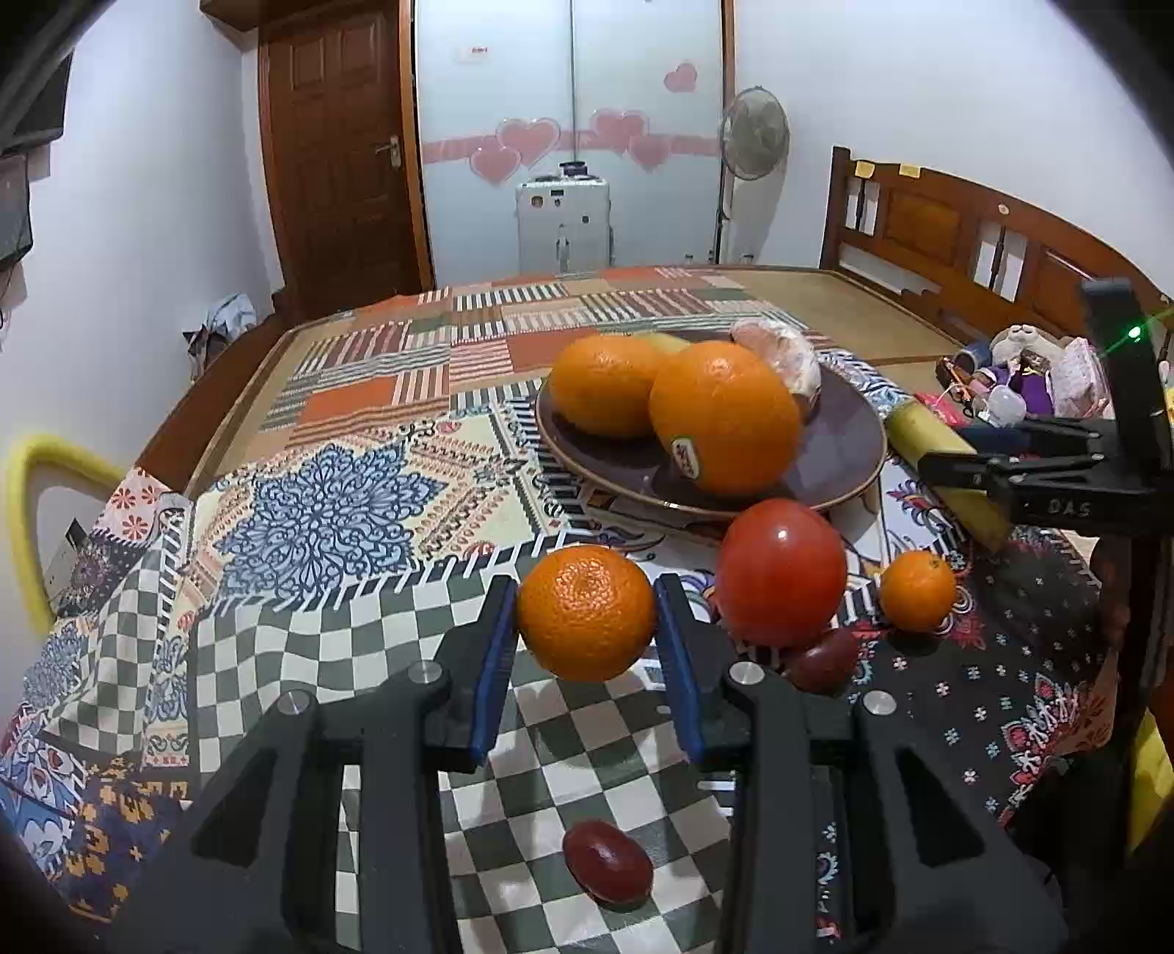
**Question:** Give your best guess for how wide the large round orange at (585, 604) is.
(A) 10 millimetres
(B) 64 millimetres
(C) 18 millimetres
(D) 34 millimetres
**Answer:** (D) 34 millimetres

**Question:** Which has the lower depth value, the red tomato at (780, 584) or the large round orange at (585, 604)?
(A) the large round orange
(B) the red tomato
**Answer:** (A) the large round orange

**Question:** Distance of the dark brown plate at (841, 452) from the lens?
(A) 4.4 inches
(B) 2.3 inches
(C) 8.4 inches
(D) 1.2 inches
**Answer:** (C) 8.4 inches

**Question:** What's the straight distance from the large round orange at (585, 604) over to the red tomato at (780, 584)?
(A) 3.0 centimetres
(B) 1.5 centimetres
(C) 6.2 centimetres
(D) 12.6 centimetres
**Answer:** (C) 6.2 centimetres

